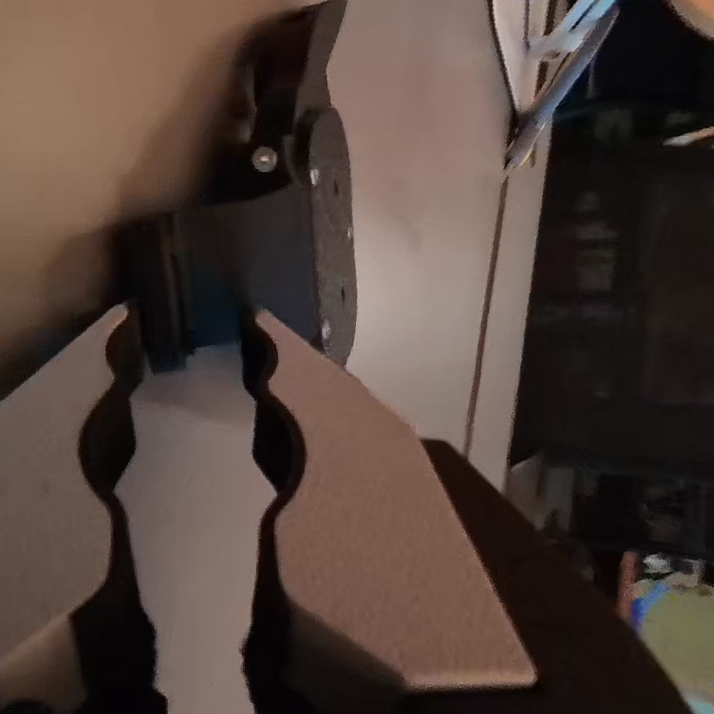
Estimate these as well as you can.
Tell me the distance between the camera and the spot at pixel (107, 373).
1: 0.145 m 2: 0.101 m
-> 2
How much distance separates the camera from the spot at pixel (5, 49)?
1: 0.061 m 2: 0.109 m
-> 2
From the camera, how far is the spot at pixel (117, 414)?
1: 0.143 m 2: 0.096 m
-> 2
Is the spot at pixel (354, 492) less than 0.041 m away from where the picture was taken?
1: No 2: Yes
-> 1
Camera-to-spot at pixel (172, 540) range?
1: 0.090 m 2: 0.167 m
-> 2
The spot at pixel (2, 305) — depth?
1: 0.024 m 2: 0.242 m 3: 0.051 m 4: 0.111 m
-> 4
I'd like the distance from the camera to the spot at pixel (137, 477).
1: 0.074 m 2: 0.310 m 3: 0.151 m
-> 3
